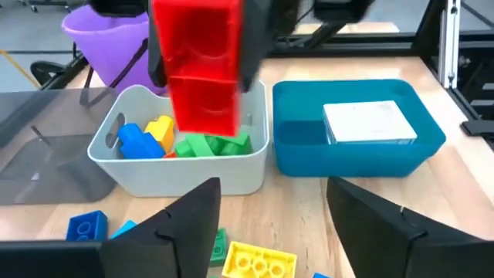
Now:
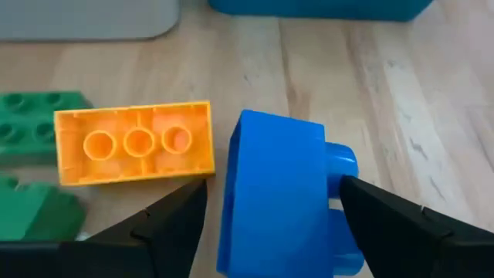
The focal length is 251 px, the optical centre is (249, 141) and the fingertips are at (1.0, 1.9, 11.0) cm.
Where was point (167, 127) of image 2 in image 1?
[273, 264]
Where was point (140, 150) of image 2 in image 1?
[258, 269]
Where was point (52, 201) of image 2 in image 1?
out of view
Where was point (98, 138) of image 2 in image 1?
[242, 259]
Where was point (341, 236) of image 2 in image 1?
out of view
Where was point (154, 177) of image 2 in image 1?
out of view
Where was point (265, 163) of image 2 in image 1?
out of view
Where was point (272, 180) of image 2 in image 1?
out of view
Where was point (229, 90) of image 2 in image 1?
[293, 227]
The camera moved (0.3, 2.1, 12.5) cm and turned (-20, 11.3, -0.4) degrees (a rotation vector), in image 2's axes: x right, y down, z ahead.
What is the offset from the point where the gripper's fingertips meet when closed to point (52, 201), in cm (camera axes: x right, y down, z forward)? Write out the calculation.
Same point in image 1: out of view, so can't triangulate
Depth by eye ≈ 9.4 cm
Right of the camera = (x - centre x) * depth / focal length = (52 - 249) * 9.4 / 251 = -7.4 cm
Down from the camera = (y - centre y) * depth / focal length = (201 - 141) * 9.4 / 251 = 2.2 cm
Offset = (right, down, depth) - fingertips = (-7.4, 2.2, 9.4) - (1.0, 1.9, 11.0) = (-8.4, 0.3, -1.6) cm
Between the fingers? no
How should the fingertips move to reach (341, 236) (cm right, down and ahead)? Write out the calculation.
Same point in image 1: out of view, so can't triangulate
Depth by eye ≈ 9.0 cm
Right of the camera = (x - centre x) * depth / focal length = (341 - 249) * 9.0 / 251 = 3.3 cm
Down from the camera = (y - centre y) * depth / focal length = (236 - 141) * 9.0 / 251 = 3.4 cm
Offset = (right, down, depth) - fingertips = (3.3, 3.4, 9.0) - (1.0, 1.9, 11.0) = (2.3, 1.5, -2.0) cm
Between the fingers? maybe
